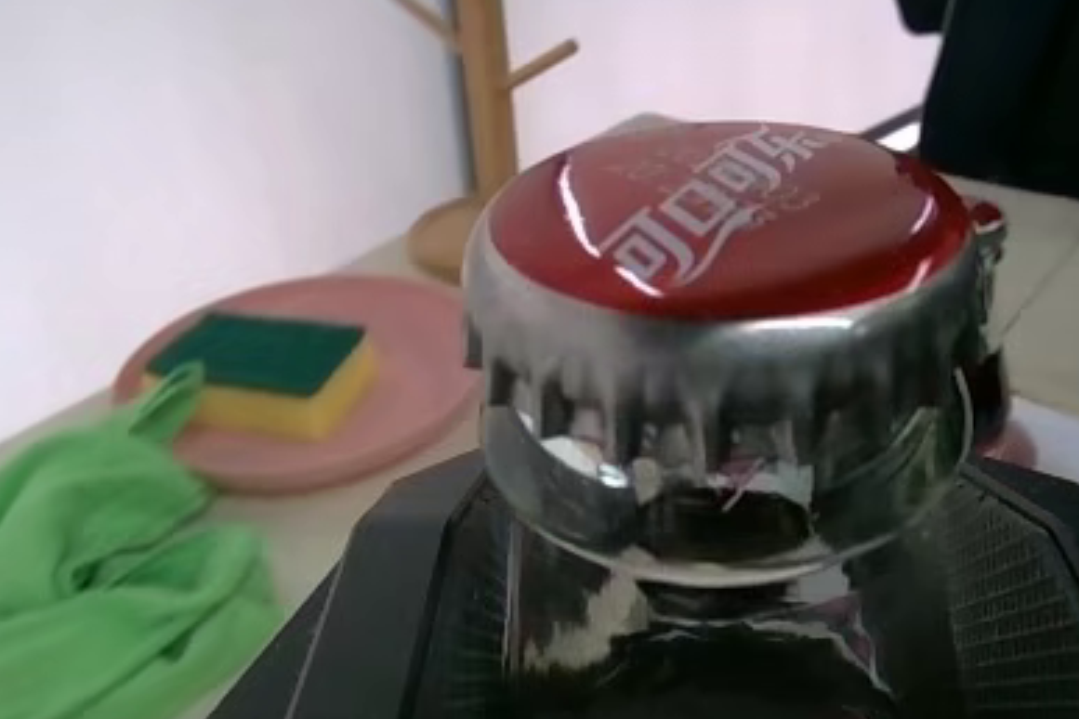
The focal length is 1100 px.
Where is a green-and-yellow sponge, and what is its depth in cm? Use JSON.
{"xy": [280, 377], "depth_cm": 55.4}
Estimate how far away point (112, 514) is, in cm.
47.1
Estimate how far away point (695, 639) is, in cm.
7.1
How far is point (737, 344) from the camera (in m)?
0.060
